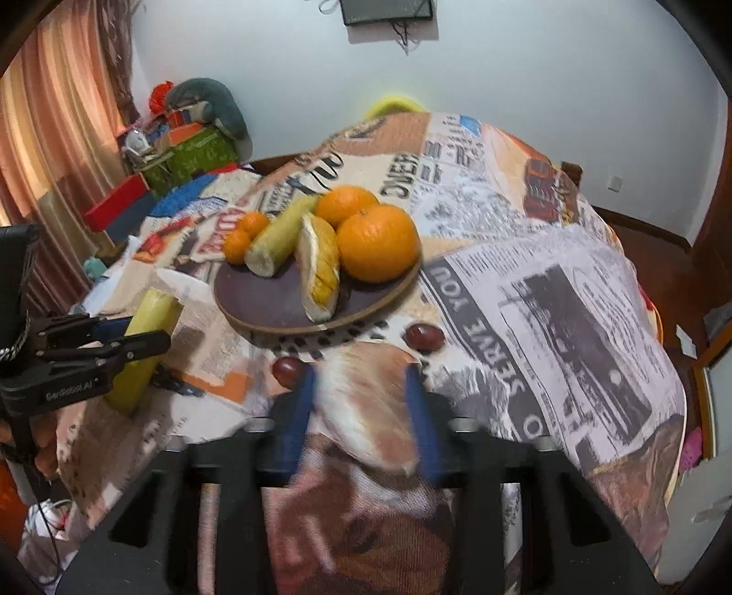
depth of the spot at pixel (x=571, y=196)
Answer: 14.4 in
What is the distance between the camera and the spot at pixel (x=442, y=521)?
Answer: 4.3 in
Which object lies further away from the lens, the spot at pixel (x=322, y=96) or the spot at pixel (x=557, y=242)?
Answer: the spot at pixel (x=322, y=96)
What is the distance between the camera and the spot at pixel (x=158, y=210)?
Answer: 31.3 in
